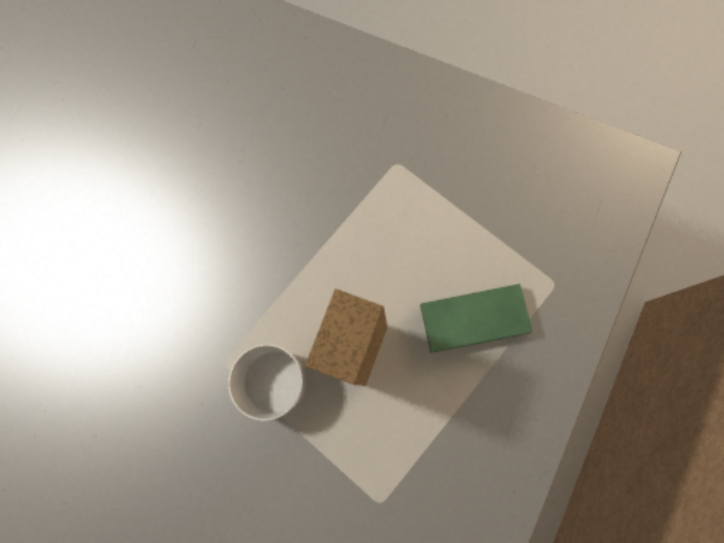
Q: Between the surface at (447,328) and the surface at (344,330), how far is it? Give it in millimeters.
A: 197
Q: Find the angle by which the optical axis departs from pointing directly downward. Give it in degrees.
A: 12
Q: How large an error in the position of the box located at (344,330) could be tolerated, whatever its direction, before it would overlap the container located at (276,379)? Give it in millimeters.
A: 25
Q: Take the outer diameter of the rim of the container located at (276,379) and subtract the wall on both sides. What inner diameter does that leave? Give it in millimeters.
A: 80
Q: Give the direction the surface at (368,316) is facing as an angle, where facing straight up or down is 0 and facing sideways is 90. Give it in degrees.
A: 0
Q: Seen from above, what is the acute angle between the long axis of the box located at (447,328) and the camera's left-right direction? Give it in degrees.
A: 11
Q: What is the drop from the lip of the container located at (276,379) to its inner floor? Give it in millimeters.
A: 48
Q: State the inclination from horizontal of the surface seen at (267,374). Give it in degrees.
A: 0
